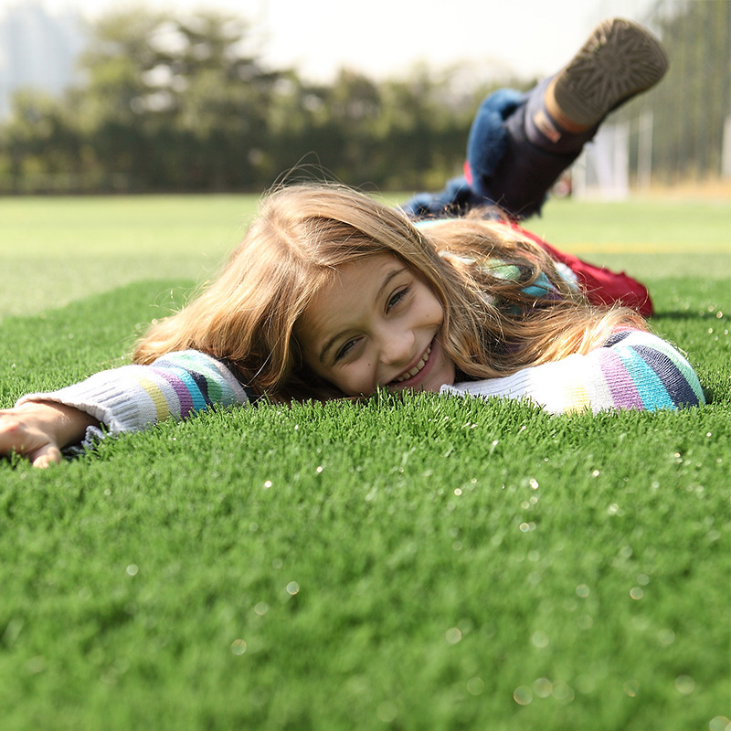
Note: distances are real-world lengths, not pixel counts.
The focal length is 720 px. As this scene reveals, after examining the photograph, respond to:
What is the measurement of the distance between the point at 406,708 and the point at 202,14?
1974 inches

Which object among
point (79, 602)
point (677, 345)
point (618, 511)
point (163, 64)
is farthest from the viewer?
point (163, 64)

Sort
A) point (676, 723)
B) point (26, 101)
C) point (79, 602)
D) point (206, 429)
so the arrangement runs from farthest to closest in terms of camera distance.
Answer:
point (26, 101), point (206, 429), point (79, 602), point (676, 723)

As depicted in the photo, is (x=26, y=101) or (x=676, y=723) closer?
(x=676, y=723)

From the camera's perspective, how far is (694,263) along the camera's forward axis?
17.0 feet

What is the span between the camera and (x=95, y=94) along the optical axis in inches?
1551

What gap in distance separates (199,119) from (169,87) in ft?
27.0

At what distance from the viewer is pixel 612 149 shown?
3597cm

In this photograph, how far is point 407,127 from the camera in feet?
121

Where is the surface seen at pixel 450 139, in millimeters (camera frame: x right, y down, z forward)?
(4394, -11631, 37125)

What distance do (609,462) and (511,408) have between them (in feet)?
1.07

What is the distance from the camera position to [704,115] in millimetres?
25000

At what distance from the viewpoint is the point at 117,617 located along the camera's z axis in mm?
856

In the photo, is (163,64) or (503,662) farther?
(163,64)

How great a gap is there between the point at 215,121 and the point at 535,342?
1423 inches

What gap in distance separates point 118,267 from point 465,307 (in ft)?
14.7

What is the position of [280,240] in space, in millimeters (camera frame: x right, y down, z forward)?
(-236, -344, 1993)

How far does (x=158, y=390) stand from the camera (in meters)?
1.63

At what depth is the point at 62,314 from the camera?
10.2 ft

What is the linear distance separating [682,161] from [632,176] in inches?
189

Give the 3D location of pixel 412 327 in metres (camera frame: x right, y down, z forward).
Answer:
(0.12, -0.10, 1.88)

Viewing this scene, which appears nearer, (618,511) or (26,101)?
(618,511)

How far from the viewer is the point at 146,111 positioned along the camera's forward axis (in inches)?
1479
